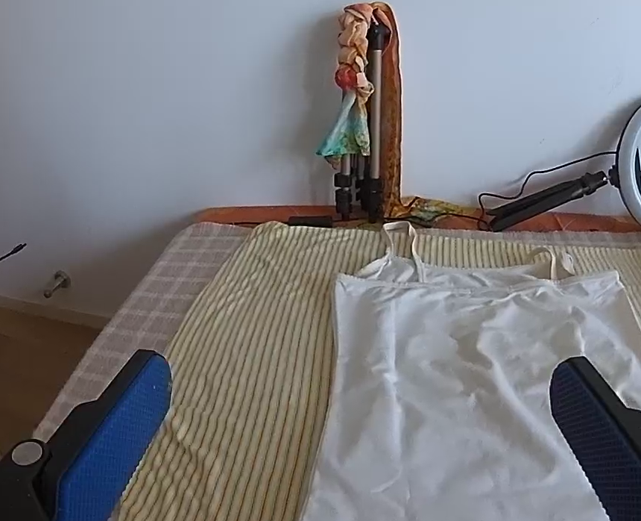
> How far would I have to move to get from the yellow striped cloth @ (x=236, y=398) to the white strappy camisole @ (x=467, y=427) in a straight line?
Looks like 0.215 m.
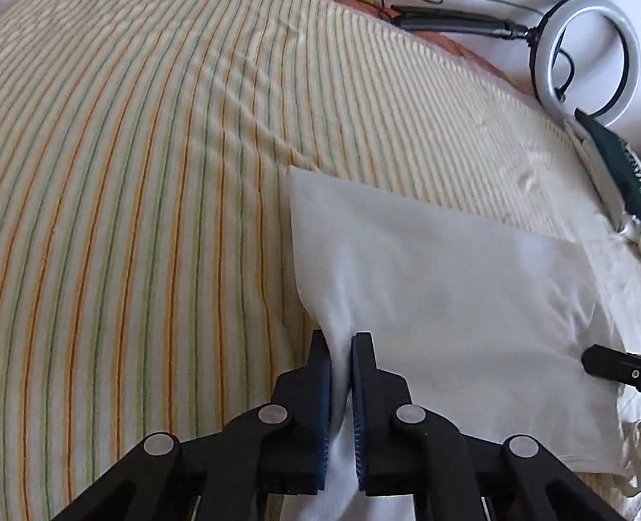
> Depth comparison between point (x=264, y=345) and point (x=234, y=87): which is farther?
Point (x=234, y=87) is the farther one.
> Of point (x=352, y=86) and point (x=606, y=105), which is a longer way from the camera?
I'd go with point (x=606, y=105).
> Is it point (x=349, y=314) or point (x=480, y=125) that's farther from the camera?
It's point (x=480, y=125).
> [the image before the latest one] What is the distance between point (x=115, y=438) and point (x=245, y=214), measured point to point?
Roughly 0.697 m in a straight line.
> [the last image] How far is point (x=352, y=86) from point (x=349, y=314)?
Roughly 0.175 m in a straight line.
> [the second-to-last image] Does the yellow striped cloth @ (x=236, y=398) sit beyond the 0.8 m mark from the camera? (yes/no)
no
